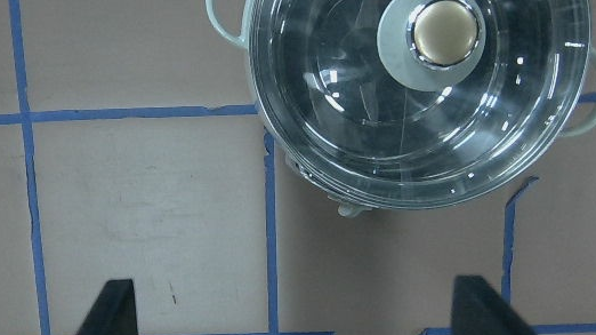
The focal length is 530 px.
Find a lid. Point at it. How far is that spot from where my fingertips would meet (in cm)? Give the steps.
Where the fingertips would meet: pixel (293, 292), depth ≈ 15.9 cm
Lid: pixel (419, 41), depth ≈ 31.6 cm
Forward = object depth − fingertip depth = 31.6 − 15.9 = 15.7 cm
Right of the fingertips ≈ 8.6 cm
Down from the fingertips ≈ -11.0 cm
Total distance = √(forward² + right² + down²) = √(15.7² + 8.6² + (-11.0)²) = 21.0 cm
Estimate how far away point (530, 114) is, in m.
0.395
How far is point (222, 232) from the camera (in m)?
0.543
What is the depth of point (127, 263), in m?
0.550
